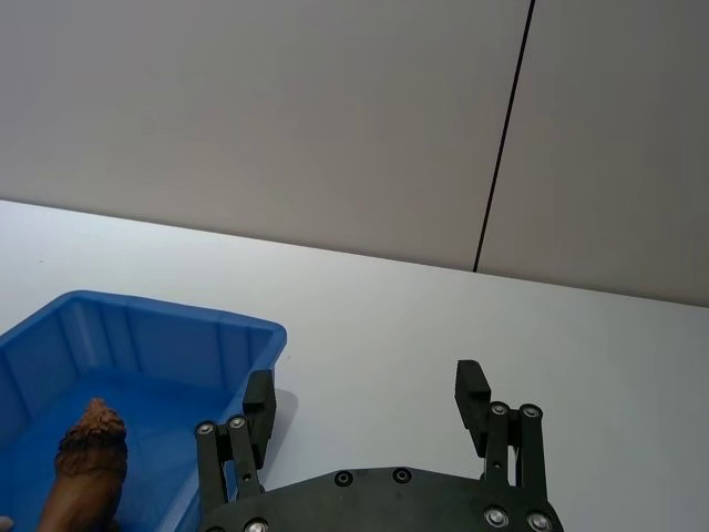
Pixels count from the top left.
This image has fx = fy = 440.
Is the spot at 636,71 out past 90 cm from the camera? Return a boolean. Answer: false
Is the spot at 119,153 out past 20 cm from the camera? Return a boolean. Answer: true
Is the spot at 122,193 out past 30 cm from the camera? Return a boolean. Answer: true
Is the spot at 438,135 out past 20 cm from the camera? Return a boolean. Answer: true
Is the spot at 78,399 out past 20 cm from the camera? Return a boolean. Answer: true
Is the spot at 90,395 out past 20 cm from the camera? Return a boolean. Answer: true
